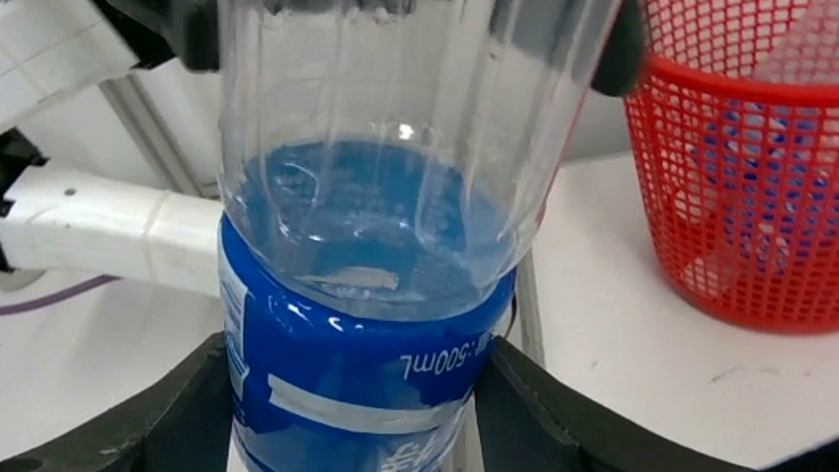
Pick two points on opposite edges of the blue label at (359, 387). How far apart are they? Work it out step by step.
Actual span ≈ 4.9 cm
Endpoints: (229, 362), (463, 407)
Apparent span = √((463 - 229)² + (407 - 362)²) = 238 px
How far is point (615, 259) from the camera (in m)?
0.54
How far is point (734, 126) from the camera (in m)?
0.33
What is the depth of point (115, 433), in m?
0.09
